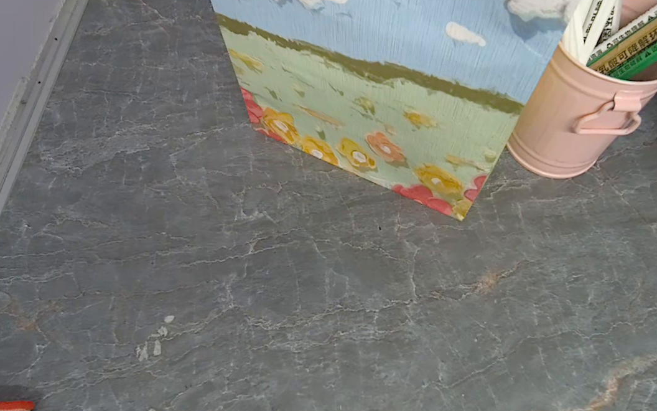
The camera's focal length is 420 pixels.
farther from viewpoint the spot at (190,107) vs the spot at (445,16)	The spot at (190,107).
the spot at (63,243) distance from viewpoint	369 mm.
distance between the spot at (379,42) and the spot at (465,395)	235 mm.
the spot at (203,137) camera depth	408 mm.
proximity winner the spot at (354,151) vs the spot at (465,395)	The spot at (465,395).
the spot at (379,42) camera distance	239 mm.
